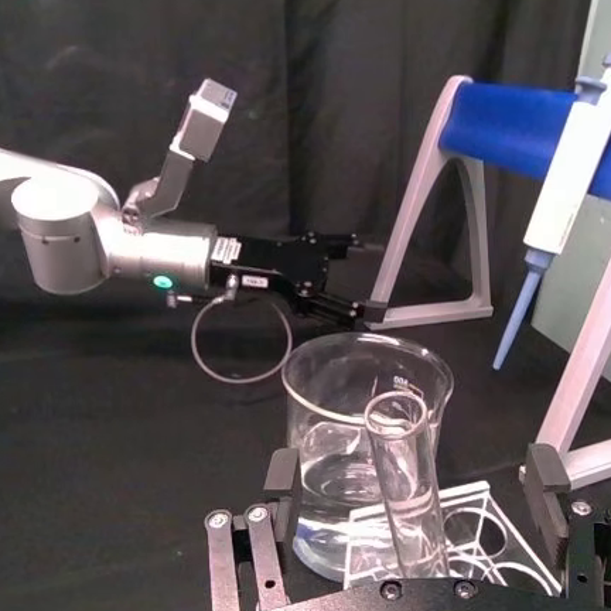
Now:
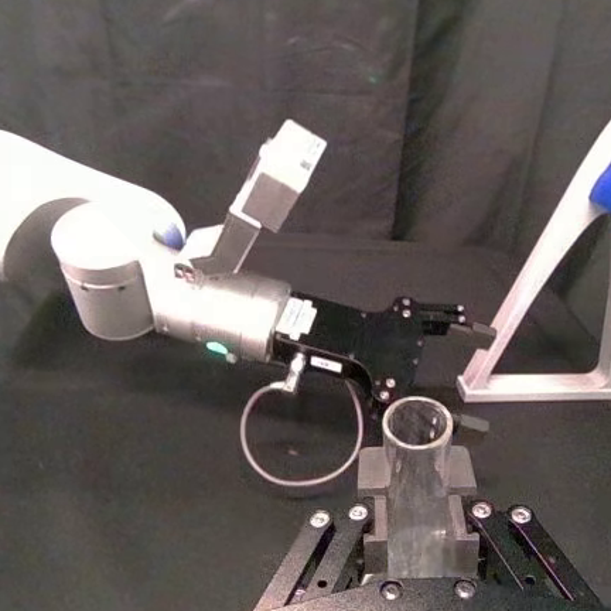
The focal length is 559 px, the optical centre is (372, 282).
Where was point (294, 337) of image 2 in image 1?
[227, 262]
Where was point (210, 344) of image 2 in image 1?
[156, 279]
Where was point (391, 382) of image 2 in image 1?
[308, 283]
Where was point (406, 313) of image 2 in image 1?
[312, 241]
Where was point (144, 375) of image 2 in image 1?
[91, 344]
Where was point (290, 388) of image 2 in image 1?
[230, 298]
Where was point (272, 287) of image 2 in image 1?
[202, 229]
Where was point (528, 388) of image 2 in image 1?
[420, 314]
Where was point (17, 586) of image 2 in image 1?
[20, 482]
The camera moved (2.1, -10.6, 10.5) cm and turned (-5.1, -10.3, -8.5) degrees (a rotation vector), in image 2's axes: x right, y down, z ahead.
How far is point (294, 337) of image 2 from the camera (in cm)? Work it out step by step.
In image 1: (227, 262)
Lens distortion: small
Corrected for the turn = (227, 262) rotated by (5.1, 10.3, 8.5) degrees = (338, 200)
Parallax in y = 200 - 337 = -137 px
Pixels from centre = 200 - 282 = -82 px
Depth = (focal length · move down - pixels from centre · move ahead) / parallax = (559 · (-10.6) - (-82) · 10.5) / (-137) = (-5925.4 - (-861)) / (-137) = -5064.4 / (-137) = 37.0 cm
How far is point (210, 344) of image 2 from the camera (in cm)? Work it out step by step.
In image 1: (156, 279)
Lens distortion: small
Corrected for the turn = (156, 279) rotated by (5.1, 10.3, 8.5) degrees = (270, 207)
Parallax in y = 207 - 344 = -137 px
Pixels from centre = 207 - 282 = -75 px
Depth = (focal length · move down - pixels from centre · move ahead) / parallax = (559 · (-10.6) - (-75) · 10.5) / (-137) = (-5925.4 - (-787.5)) / (-137) = -5137.9 / (-137) = 37.5 cm
